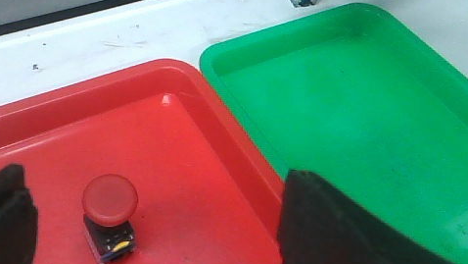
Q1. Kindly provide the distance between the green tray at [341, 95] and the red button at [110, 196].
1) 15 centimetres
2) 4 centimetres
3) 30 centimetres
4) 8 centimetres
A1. 3) 30 centimetres

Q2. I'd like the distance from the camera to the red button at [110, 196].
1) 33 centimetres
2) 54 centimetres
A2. 1) 33 centimetres

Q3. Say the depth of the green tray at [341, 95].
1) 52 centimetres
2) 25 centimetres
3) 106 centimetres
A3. 1) 52 centimetres

